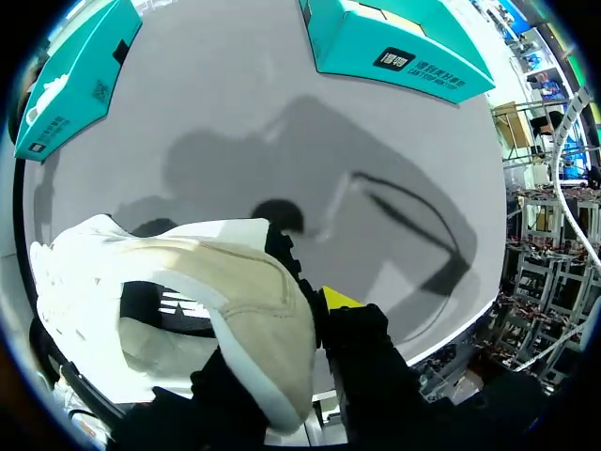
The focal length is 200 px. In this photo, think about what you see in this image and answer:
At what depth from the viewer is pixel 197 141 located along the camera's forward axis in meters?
0.24

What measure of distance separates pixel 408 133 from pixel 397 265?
230 mm

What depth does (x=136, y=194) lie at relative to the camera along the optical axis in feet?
0.72

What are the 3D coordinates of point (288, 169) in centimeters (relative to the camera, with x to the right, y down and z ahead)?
(-2.2, -6.3, 26.3)

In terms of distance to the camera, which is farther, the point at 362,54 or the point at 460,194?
the point at 460,194

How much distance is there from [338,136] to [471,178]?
0.35 meters

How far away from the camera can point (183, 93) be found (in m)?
0.23

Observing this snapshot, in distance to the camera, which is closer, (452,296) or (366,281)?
(366,281)

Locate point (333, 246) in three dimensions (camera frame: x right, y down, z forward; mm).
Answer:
(41, 43, 280)

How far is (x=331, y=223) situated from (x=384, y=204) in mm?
91

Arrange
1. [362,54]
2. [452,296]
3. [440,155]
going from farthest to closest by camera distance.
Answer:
[452,296]
[440,155]
[362,54]

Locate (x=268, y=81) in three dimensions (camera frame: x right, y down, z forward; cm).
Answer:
(-5.6, -20.5, 24.9)

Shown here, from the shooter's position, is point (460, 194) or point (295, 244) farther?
point (460, 194)

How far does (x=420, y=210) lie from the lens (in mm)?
307

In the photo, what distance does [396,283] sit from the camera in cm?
30.5

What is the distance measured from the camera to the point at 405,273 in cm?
30.8

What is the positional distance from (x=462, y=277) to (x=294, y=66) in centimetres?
56.0

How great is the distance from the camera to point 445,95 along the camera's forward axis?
0.29m

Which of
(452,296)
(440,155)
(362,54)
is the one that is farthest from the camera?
(452,296)

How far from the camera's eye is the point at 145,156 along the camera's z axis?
220 millimetres

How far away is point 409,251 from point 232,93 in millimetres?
383

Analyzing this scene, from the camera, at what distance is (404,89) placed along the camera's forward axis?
0.29 metres

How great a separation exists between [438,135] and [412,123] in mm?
72
